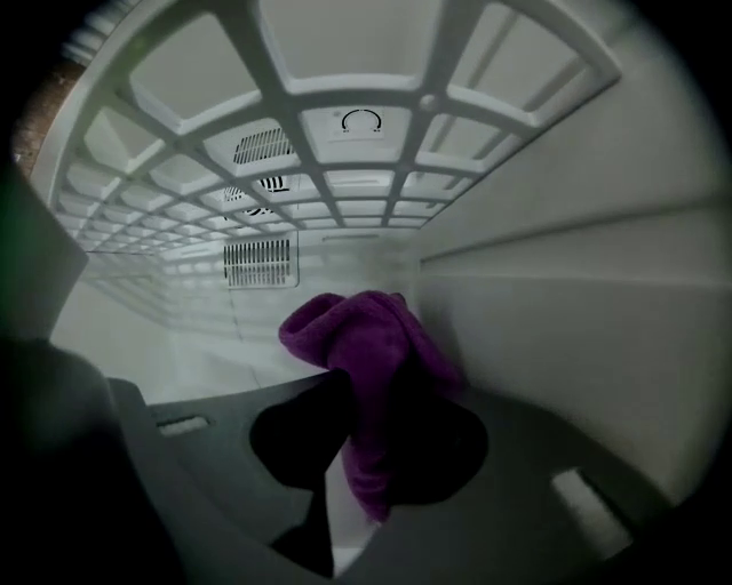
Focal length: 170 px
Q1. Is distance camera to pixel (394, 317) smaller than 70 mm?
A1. No.

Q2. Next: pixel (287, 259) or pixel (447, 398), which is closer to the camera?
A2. Pixel (447, 398).

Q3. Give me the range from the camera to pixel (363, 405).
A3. 86 mm.

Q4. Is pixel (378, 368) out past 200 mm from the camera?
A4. No.

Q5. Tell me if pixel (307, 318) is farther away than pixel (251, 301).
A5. No.

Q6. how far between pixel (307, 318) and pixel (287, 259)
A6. 91 mm.

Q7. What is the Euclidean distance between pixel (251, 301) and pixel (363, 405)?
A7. 161 mm.

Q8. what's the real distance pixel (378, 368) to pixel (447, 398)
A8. 37 mm.

